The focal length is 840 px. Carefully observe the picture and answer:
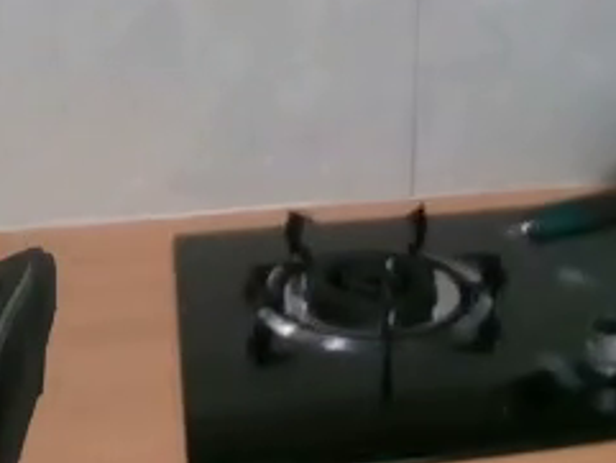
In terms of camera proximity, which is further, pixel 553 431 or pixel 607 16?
pixel 607 16

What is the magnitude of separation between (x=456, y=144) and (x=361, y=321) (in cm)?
38.5

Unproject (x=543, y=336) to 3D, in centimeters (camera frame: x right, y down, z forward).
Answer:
(19.6, 8.8, 69.8)

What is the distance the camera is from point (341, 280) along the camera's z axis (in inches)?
29.81

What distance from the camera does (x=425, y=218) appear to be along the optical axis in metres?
0.904

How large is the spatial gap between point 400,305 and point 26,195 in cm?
46.7

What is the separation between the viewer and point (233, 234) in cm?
90.2

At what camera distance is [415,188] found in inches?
40.65

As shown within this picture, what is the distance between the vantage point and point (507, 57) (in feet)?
3.249

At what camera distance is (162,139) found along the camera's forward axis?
37.39 inches

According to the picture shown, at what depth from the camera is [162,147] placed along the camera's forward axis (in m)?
0.954

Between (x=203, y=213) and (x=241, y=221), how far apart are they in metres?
0.056

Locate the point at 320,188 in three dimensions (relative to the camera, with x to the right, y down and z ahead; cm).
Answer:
(1.4, -5.1, 100.9)

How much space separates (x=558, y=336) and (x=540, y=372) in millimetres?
60

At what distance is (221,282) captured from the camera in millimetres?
788

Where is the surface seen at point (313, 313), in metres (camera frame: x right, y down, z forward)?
(0.004, 0.071, 0.719)

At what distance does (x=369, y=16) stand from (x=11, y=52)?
383mm

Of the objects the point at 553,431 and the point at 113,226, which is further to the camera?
the point at 113,226

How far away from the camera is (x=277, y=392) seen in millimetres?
619

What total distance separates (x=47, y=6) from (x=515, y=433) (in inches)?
24.68
